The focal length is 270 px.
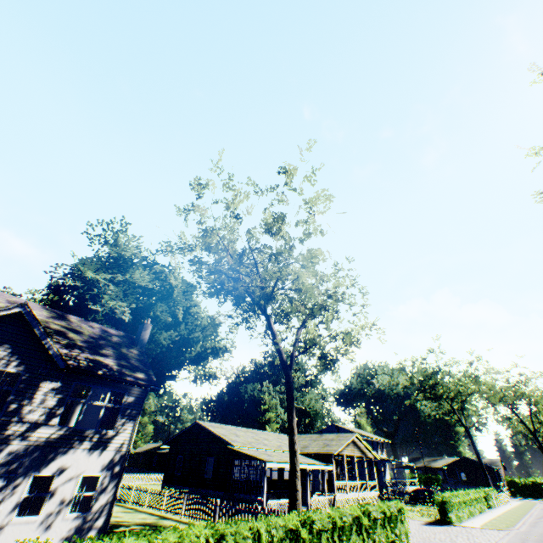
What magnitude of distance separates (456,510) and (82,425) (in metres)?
29.6

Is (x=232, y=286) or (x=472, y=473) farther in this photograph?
(x=472, y=473)

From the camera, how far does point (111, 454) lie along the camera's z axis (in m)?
14.3

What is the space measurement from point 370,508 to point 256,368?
6063 cm

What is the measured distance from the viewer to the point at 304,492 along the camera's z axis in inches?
1133

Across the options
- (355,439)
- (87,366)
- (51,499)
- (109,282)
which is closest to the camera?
(51,499)

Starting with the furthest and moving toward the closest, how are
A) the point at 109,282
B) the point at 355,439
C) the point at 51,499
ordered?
1. the point at 109,282
2. the point at 355,439
3. the point at 51,499

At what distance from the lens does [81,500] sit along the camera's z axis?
13070 millimetres

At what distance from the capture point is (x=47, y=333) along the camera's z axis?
44.3 feet

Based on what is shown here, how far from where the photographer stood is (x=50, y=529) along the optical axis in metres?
11.7

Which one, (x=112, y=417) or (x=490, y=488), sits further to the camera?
(x=490, y=488)

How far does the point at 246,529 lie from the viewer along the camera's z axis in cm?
776

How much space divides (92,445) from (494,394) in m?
85.0

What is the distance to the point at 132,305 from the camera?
44.2 meters

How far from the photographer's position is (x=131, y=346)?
66.3 feet

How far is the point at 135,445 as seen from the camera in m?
71.3

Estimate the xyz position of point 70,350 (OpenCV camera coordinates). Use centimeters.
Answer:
(-1133, 448, 1534)

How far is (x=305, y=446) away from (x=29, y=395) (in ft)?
93.7

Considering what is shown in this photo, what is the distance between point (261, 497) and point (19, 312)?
68.8 feet

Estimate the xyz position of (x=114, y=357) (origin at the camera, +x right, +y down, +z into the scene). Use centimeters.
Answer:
(-1002, 551, 1738)

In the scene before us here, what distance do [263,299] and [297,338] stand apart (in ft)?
13.0

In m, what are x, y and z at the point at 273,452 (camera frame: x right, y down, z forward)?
(0.21, 18.13, 27.17)

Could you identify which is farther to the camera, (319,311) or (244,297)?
(244,297)
